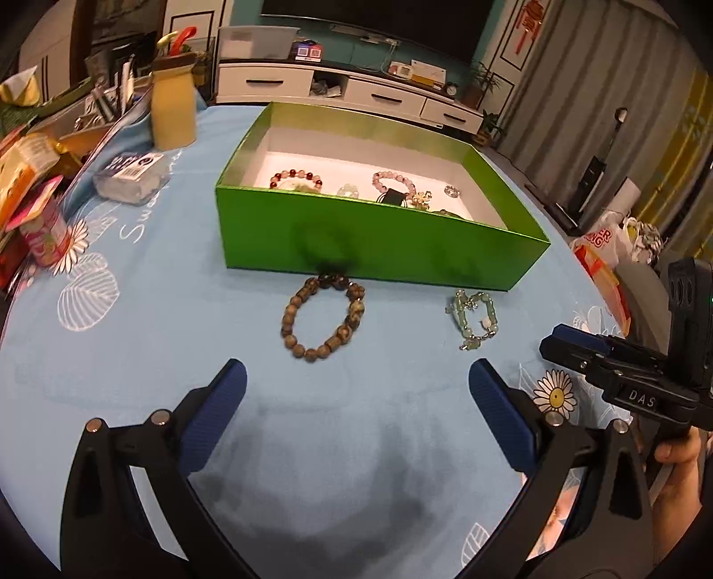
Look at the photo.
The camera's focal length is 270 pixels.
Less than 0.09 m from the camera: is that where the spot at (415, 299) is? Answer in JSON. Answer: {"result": false}
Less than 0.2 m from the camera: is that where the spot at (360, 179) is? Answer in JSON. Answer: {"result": false}
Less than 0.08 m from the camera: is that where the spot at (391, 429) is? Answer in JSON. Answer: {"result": false}
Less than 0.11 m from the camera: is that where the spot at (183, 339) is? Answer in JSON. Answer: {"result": false}
